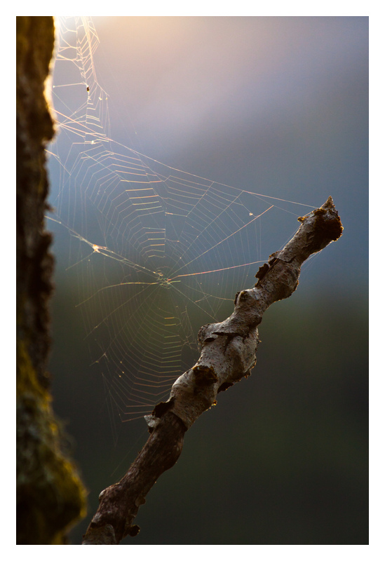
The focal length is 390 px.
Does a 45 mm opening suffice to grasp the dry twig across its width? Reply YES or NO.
YES

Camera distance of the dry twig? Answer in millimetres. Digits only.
226

